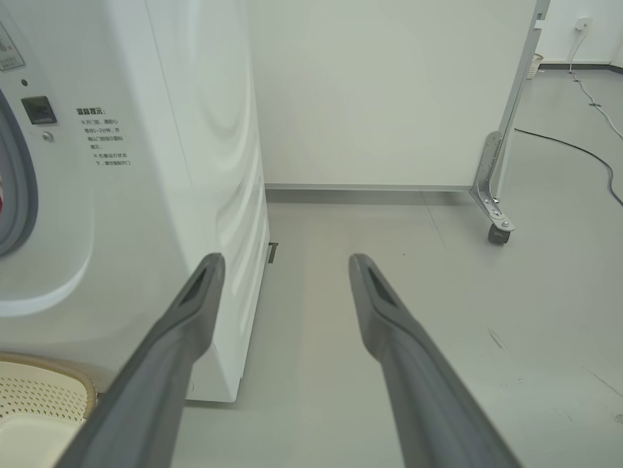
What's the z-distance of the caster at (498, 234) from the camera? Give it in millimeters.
about 840 millimetres

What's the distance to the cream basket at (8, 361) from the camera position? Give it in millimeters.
about 389 millimetres

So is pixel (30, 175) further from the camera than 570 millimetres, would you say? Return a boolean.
false

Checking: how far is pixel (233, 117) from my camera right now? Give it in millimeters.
about 490 millimetres

